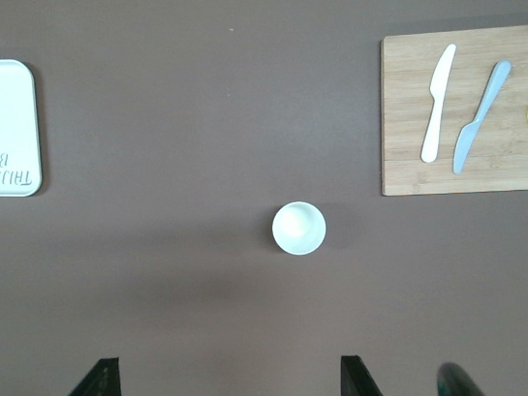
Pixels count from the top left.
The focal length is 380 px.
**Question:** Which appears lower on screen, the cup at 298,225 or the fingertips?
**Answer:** the fingertips

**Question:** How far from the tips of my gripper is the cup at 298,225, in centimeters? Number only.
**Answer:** 44.9

